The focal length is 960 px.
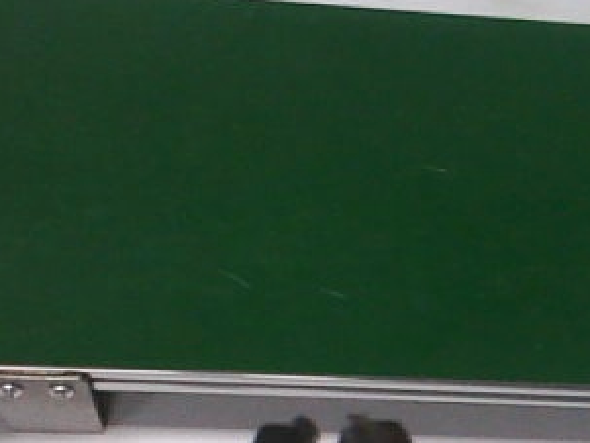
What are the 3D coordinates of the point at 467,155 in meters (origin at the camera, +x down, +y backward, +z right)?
(-0.024, -0.344, 0.062)

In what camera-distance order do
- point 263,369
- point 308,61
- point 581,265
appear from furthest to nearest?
point 308,61 → point 581,265 → point 263,369

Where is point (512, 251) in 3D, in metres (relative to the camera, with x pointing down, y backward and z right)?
(0.010, -0.329, 0.075)

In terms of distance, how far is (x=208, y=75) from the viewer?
13.75 inches

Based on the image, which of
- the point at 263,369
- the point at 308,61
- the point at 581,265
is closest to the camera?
the point at 263,369

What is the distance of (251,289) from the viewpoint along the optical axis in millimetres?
315

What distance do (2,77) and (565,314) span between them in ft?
0.688

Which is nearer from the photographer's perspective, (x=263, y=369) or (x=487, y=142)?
(x=263, y=369)

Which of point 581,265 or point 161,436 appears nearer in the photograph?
point 581,265

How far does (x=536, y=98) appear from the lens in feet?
1.172

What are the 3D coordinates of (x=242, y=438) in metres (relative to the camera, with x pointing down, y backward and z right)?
(0.083, -0.364, -0.020)

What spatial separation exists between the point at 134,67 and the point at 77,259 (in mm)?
76

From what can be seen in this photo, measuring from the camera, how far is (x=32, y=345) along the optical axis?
30.1cm

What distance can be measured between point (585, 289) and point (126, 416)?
0.572ft

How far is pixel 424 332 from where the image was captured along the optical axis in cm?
31.3

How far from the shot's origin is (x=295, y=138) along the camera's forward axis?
341 mm

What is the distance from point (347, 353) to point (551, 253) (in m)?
0.081

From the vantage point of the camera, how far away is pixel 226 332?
0.308 meters

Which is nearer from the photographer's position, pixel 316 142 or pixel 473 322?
pixel 473 322

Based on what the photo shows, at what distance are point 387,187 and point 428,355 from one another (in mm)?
63

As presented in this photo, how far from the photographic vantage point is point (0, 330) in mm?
302

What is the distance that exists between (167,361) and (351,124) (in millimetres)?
108

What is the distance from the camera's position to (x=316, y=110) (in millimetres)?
347
